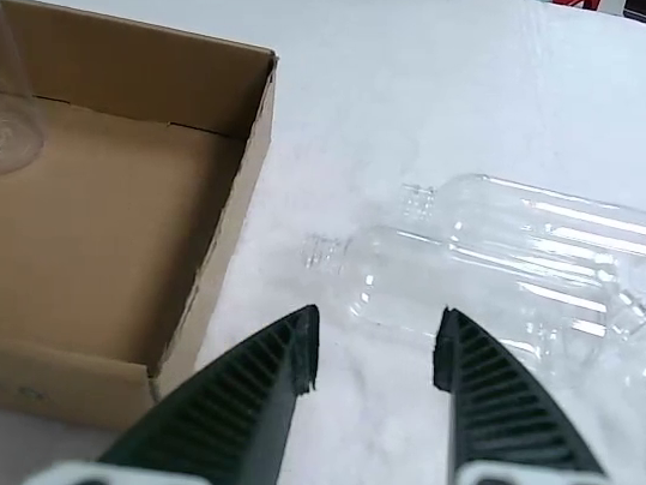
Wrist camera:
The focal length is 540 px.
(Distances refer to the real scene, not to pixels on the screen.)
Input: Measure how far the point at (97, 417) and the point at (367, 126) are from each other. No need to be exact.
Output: 20 centimeters
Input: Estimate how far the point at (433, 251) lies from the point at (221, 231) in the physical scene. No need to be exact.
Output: 11 centimeters
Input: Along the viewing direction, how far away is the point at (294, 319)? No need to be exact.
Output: 13 centimeters
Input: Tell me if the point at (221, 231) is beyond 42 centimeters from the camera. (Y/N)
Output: N
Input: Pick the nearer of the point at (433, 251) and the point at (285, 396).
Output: the point at (285, 396)
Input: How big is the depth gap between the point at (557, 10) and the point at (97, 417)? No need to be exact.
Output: 23 centimeters
